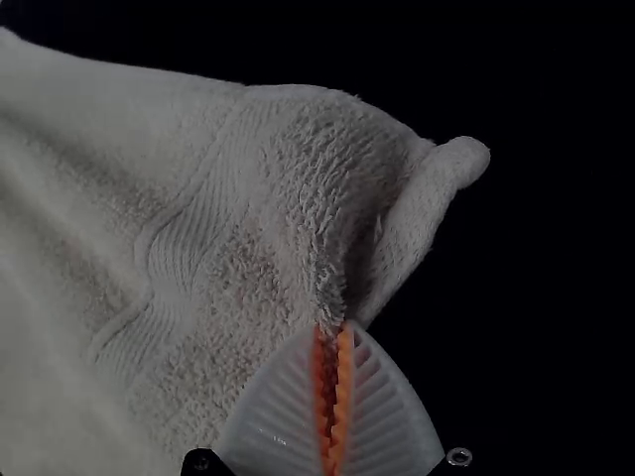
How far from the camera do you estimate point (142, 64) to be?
27.0 centimetres
